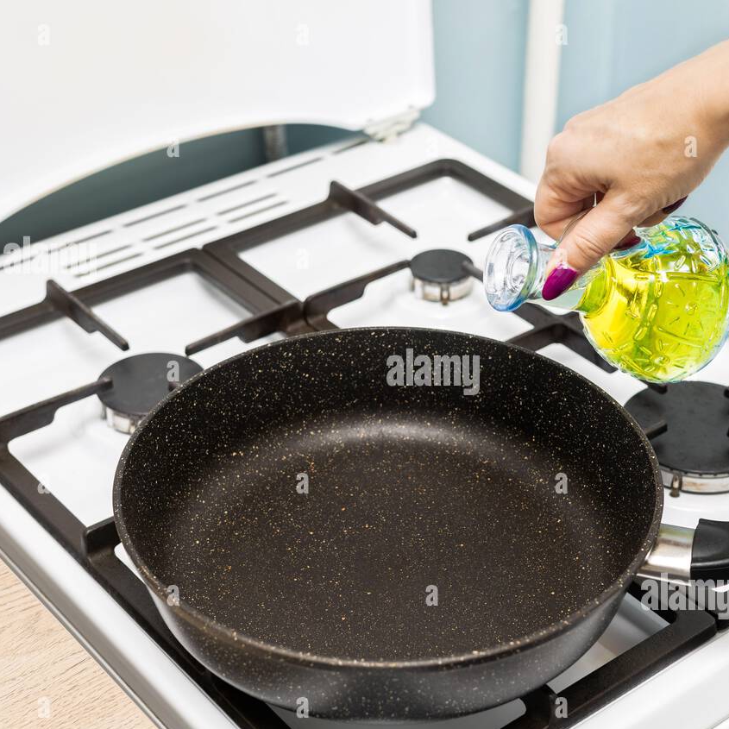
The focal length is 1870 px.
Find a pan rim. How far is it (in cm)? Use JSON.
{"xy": [404, 663], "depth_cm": 86.7}
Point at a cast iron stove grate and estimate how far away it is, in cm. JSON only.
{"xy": [311, 317], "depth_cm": 120.2}
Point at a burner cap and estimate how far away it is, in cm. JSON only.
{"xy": [705, 436], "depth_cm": 112.0}
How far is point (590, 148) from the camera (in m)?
1.013
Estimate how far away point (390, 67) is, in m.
1.446
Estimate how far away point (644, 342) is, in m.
1.066
